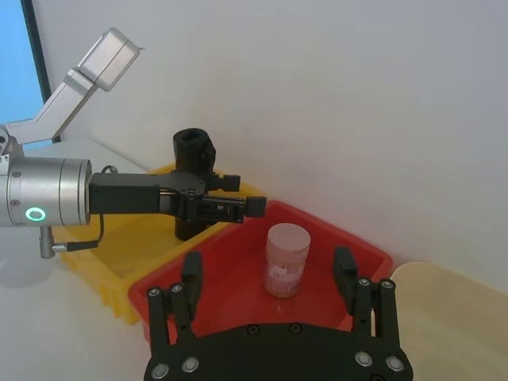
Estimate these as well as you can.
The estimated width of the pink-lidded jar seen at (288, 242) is 0.042 meters.
